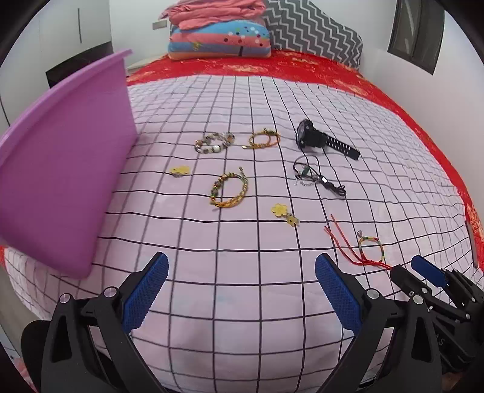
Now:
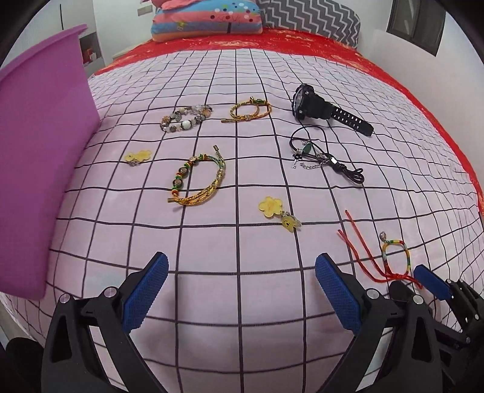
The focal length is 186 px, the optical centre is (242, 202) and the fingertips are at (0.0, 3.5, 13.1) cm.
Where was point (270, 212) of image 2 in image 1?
[279, 213]
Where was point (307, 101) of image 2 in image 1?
[307, 134]
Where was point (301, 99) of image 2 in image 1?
[303, 132]
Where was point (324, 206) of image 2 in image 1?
[315, 211]
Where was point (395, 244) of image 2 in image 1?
[370, 240]
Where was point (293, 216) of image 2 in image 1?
[294, 216]
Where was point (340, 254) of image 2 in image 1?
[326, 242]
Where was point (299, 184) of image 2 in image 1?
[298, 196]
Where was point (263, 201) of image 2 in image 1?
[275, 206]
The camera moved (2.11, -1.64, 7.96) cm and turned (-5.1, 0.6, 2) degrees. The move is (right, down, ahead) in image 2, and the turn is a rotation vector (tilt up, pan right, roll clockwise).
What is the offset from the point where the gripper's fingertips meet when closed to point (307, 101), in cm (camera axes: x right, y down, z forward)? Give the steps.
In image 1: (307, 134)
Lens distortion: too large to triangulate
Depth ≈ 21.3 cm
Right of the camera ≈ 8.7 cm
Down from the camera ≈ -13.6 cm
Offset = (right, down, depth) − fingertips = (8.7, -13.6, 21.3) − (0.0, 3.5, 13.1) = (8.7, -17.1, 8.2) cm
Would the fingertips close on that exact spot? no
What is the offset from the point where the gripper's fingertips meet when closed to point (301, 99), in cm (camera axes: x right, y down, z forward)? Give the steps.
In image 1: (303, 132)
Lens distortion: too large to triangulate
Depth ≈ 21.6 cm
Right of the camera ≈ 8.0 cm
Down from the camera ≈ -14.0 cm
Offset = (right, down, depth) − fingertips = (8.0, -14.0, 21.6) − (0.0, 3.5, 13.1) = (8.0, -17.5, 8.5) cm
Would the fingertips close on that exact spot? no
